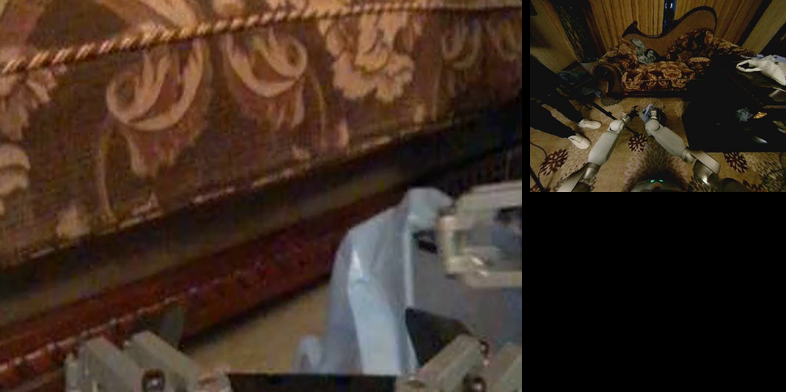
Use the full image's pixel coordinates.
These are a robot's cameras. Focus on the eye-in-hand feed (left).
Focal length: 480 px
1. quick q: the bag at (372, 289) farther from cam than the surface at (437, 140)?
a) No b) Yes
a) No
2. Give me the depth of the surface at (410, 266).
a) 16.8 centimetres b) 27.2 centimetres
b) 27.2 centimetres
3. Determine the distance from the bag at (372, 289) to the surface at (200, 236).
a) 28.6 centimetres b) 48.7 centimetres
b) 48.7 centimetres
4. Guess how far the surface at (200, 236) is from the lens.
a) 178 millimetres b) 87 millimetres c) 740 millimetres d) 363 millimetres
c) 740 millimetres
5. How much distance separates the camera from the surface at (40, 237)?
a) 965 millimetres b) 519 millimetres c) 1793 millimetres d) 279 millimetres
b) 519 millimetres
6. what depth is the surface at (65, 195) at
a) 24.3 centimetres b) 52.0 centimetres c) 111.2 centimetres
b) 52.0 centimetres
